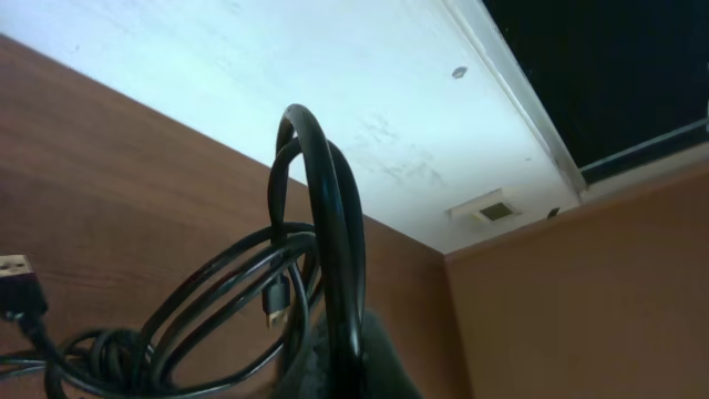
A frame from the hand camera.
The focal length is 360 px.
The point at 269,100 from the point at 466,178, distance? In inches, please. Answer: Just about 16.1 inches.
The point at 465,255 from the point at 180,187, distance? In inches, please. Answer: Just about 30.6 inches.
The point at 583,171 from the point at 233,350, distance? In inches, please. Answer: Just about 34.7 inches.
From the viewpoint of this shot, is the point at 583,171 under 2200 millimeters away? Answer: yes
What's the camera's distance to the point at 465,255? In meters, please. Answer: Around 1.003 meters.
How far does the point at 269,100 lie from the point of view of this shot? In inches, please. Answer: I'd estimate 19.2 inches.
